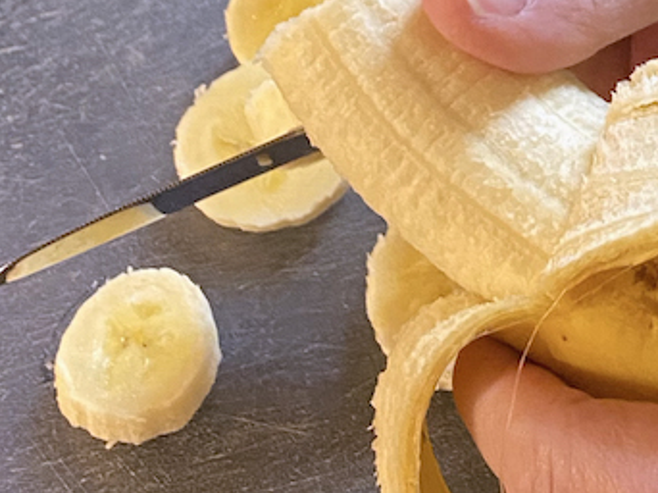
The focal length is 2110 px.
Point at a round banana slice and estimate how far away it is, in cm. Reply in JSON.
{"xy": [137, 357], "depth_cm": 37.6}
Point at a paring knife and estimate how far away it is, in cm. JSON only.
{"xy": [304, 145], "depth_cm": 35.5}
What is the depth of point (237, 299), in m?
0.395
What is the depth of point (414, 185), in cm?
30.4
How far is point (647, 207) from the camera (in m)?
0.281
